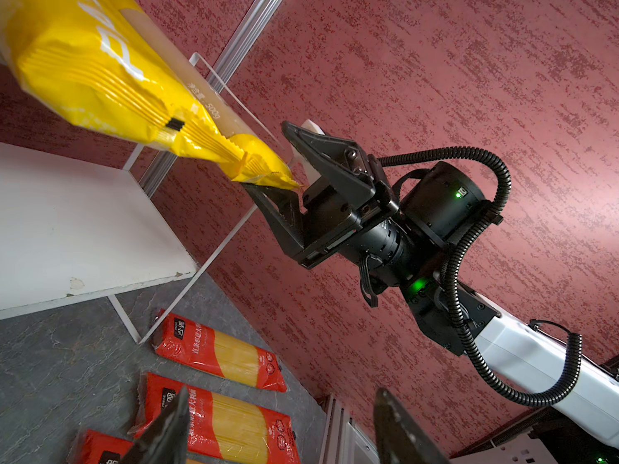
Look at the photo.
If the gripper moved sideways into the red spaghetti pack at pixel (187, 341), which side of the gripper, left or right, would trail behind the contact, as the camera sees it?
Right.
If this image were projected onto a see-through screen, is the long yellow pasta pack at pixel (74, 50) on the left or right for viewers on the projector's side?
Left.
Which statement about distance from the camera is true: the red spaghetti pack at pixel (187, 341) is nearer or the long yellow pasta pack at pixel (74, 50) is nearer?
The long yellow pasta pack is nearer.
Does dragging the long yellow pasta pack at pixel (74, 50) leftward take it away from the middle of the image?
Yes.
